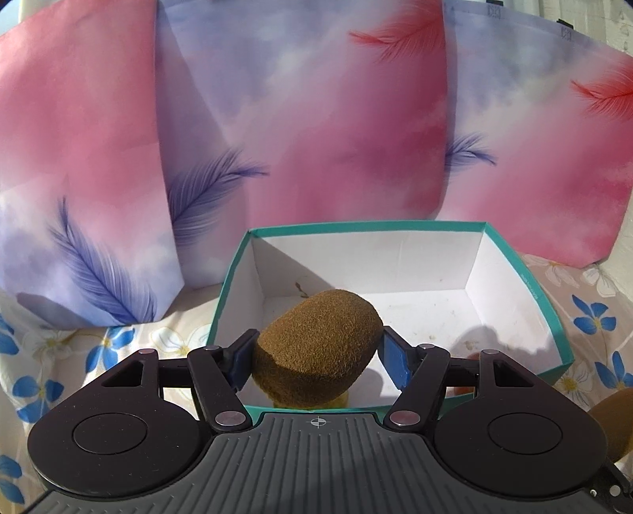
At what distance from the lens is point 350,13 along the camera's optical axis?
0.252 m

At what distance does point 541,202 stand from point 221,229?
490 millimetres

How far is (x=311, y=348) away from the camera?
11.6 centimetres

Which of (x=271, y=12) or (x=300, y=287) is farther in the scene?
(x=300, y=287)

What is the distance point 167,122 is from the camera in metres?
0.279

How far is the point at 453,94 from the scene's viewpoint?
0.351 meters

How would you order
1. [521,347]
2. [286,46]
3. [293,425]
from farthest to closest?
[286,46] > [521,347] > [293,425]

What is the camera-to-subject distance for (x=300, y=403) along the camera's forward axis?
11.4 centimetres

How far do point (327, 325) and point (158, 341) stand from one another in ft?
0.981

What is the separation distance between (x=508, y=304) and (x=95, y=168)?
48.0cm

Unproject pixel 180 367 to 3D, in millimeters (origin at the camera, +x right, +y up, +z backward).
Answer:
(-46, -36, -88)

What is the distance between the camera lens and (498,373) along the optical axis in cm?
8.0

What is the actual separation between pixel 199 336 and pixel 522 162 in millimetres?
526

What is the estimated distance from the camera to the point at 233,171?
0.340m

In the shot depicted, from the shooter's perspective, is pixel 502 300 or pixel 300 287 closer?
pixel 502 300

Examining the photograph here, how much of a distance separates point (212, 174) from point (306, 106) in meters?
0.140

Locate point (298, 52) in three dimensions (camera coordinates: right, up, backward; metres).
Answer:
(-0.020, 0.238, -0.275)

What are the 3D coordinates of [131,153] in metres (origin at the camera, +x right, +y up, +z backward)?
(-0.203, 0.119, -0.262)

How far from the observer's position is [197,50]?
0.802 ft

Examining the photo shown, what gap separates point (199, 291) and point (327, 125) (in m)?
0.285

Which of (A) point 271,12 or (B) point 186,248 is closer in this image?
(A) point 271,12

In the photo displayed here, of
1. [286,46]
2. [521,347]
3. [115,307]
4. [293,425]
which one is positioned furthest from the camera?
[115,307]

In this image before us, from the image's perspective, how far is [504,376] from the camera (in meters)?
0.078
